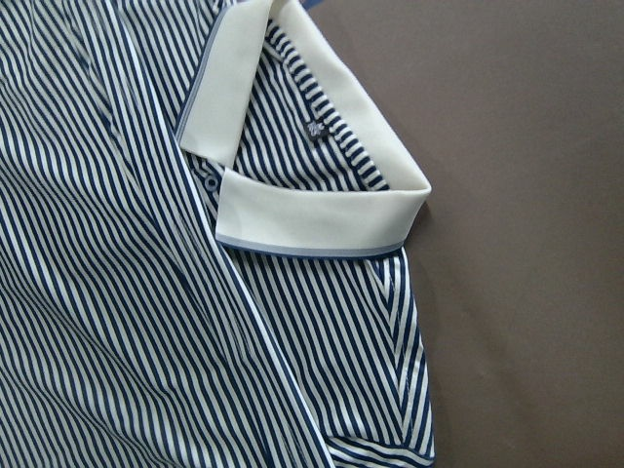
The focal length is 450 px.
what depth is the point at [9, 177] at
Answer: 0.324m
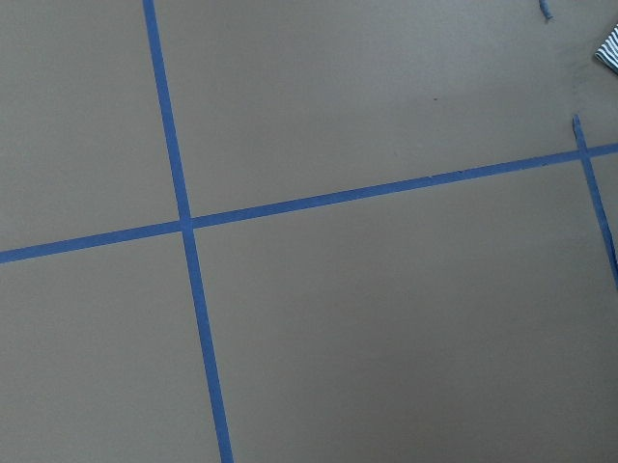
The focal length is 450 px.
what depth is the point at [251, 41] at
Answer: 0.433m
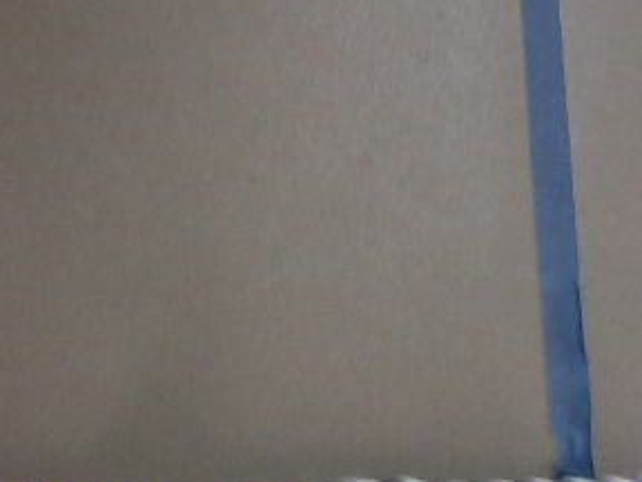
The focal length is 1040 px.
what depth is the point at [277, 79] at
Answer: 0.218m
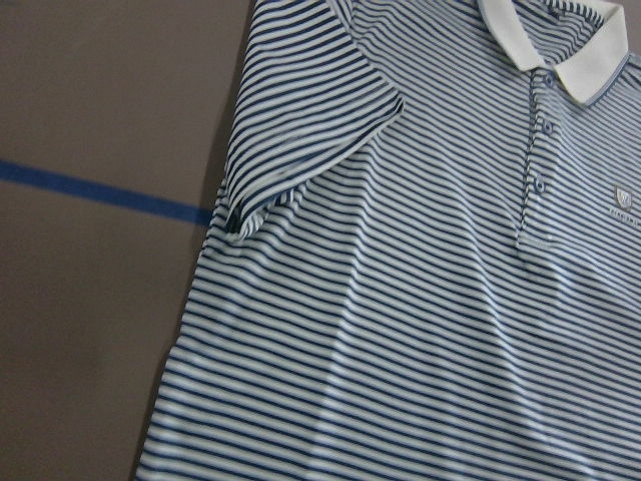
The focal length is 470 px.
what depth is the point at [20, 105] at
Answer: 0.233m
